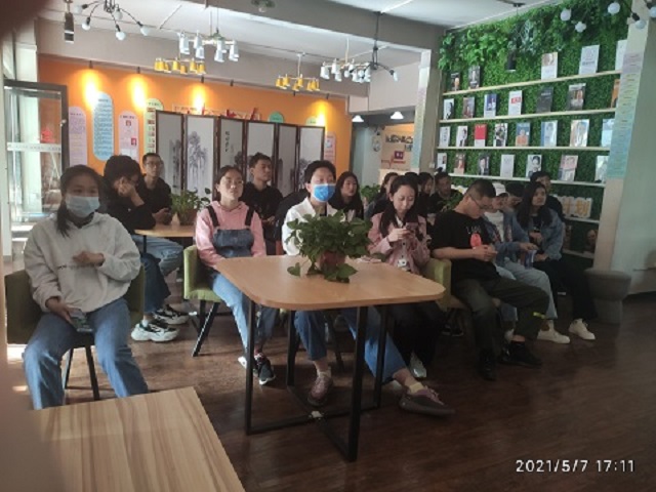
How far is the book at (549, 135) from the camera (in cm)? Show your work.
Opposite edges: (549, 120), (548, 147)
Actual span ≈ 30.9 cm
Span in pixels = √((549 - 548)² + (147 - 120)²) = 27 px
Focal length ≈ 490 px
Distance from the camera = focal length · actual span / span in pixels = 490 · 30.9 / 27 = 560.8 cm
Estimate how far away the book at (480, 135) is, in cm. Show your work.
Opposite edges: (480, 124), (480, 147)
Actual span ≈ 31.2 cm
Span in pixels = 147 - 124 = 23 px
Distance from the camera = focal length · actual span / span in pixels = 490 · 31.2 / 23 = 664.7 cm
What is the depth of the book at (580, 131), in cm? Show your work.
Opposite edges: (580, 118), (578, 147)
Actual span ≈ 31.0 cm
Span in pixels = √((580 - 578)² + (147 - 118)²) = 29 px
Distance from the camera = focal length · actual span / span in pixels = 490 · 31.0 / 29 = 523.8 cm
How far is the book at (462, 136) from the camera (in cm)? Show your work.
Opposite edges: (462, 125), (461, 147)
Actual span ≈ 30.7 cm
Span in pixels = √((462 - 461)² + (147 - 125)²) = 22 px
Distance from the camera = focal length · actual span / span in pixels = 490 · 30.7 / 22 = 683.8 cm
